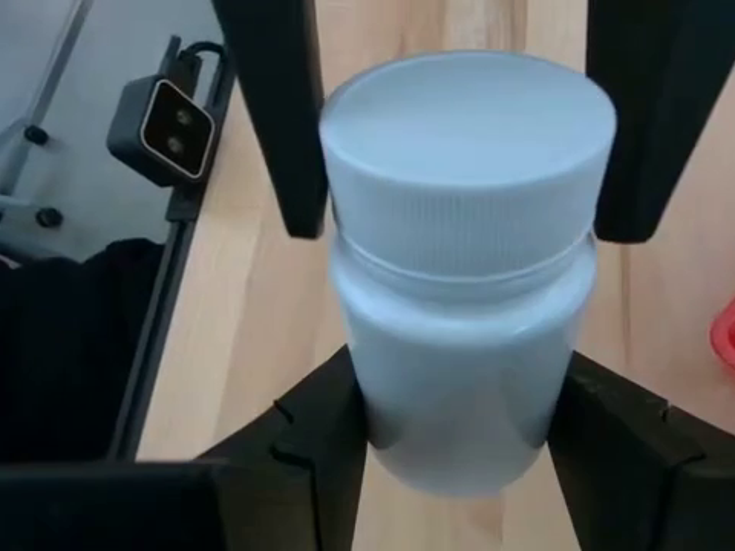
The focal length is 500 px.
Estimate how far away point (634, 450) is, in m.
0.067
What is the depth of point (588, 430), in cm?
8.0
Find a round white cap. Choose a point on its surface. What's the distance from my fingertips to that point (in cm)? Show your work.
Where the fingertips would meet: at (451, 363), depth ≈ 10.9 cm
Round white cap: at (467, 135), depth ≈ 5.5 cm
Forward = object depth - fingertip depth = 5.5 - 10.9 = -5.4 cm
Right of the fingertips ≈ -0.3 cm
Down from the fingertips ≈ -3.5 cm
Distance = √(forward² + right² + down²) = √((-5.4)² + (-0.3)² + (-3.5)²) = 6.4 cm
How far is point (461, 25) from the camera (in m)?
0.279
